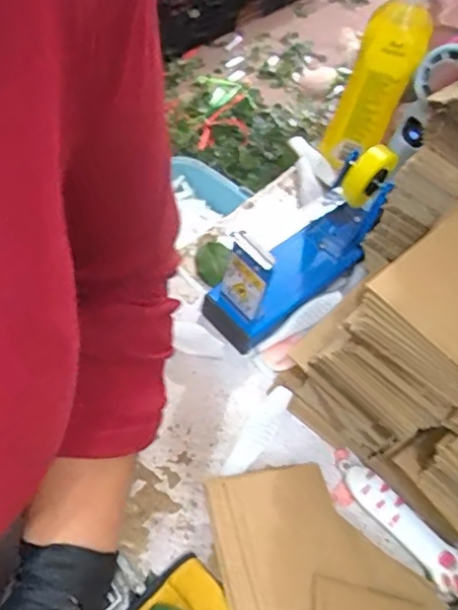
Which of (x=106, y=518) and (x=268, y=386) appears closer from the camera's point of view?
(x=106, y=518)

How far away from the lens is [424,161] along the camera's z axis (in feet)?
1.60

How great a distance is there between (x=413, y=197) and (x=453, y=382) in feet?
0.65

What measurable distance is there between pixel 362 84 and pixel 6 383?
539mm

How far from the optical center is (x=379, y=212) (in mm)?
541

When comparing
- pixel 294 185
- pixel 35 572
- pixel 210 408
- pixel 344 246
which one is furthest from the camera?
pixel 294 185

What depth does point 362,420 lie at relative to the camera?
454 mm

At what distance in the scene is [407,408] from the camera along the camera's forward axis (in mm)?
405

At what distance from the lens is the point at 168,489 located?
0.46 meters

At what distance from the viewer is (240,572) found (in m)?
0.41

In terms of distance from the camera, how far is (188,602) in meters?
0.40

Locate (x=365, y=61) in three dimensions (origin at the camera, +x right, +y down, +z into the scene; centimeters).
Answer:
(13.8, -24.9, 59.1)

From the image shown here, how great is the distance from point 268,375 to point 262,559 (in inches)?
6.33

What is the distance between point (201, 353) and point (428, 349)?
215mm

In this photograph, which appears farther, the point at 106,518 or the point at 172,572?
the point at 172,572

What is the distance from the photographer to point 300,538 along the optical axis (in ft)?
1.41

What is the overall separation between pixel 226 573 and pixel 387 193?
33.7 cm

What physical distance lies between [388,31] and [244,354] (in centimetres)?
33.9

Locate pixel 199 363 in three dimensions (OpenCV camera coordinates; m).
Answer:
(-0.028, 0.052, 0.524)

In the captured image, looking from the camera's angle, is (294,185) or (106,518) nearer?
(106,518)

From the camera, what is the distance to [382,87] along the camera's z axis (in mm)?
595

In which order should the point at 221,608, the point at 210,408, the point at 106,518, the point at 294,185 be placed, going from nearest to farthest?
the point at 106,518, the point at 221,608, the point at 210,408, the point at 294,185

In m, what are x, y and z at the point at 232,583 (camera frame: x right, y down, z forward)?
(0.001, 0.188, 0.403)
